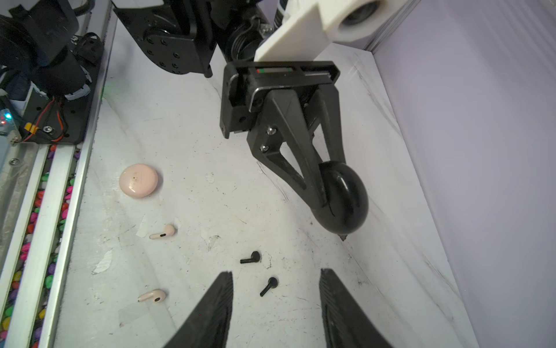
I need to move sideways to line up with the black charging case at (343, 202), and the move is 4.3cm right.
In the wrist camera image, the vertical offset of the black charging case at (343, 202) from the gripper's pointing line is 1.5cm up.
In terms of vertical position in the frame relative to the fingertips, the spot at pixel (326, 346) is further down.
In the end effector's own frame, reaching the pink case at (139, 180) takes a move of 20.6cm left, 5.6cm down and 19.1cm forward.
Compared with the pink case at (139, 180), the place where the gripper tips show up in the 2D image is lower.
